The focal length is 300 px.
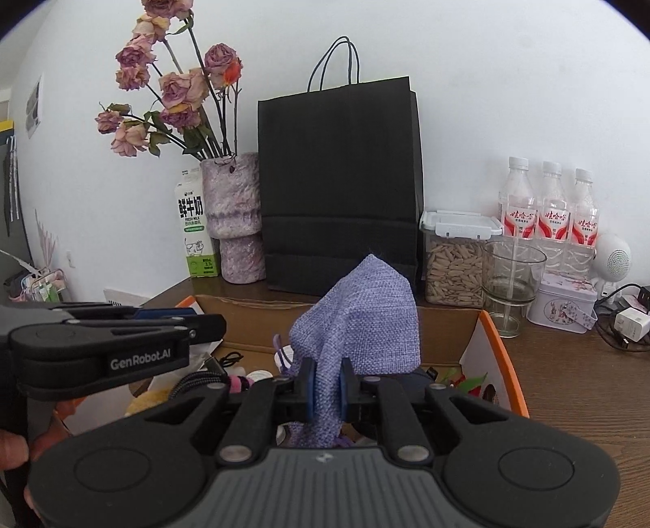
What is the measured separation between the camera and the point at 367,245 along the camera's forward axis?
429mm

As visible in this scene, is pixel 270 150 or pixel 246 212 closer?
pixel 270 150

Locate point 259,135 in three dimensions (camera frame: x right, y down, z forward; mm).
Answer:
(-107, -253, 431)

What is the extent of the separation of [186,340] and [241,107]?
0.57 m

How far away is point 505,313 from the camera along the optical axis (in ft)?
1.09

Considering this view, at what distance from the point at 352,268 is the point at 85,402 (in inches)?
15.14

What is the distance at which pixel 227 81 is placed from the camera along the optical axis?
29.8cm

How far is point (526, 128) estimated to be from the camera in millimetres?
353

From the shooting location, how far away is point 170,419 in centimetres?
6.9

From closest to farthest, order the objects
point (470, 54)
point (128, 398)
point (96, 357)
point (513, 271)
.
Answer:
point (96, 357)
point (128, 398)
point (513, 271)
point (470, 54)

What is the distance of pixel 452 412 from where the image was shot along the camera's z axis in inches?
2.70

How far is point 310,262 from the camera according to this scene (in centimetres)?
47.8

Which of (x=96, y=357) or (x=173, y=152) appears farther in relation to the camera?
(x=173, y=152)

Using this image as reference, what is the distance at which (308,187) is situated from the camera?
1.425 feet

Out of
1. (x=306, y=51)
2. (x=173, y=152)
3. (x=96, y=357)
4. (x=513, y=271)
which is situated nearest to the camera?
(x=96, y=357)

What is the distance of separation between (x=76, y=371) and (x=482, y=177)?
532 mm

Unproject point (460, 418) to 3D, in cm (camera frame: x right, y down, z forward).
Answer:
(3.3, 3.1, 6.5)

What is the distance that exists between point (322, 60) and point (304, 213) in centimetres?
26.6

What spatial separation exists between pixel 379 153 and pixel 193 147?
334 millimetres

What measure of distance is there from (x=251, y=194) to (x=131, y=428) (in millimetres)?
488

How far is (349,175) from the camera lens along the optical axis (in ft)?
1.31

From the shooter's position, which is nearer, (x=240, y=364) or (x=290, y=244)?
(x=240, y=364)

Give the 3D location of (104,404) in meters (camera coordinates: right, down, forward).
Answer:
(-0.192, 0.096, 0.195)
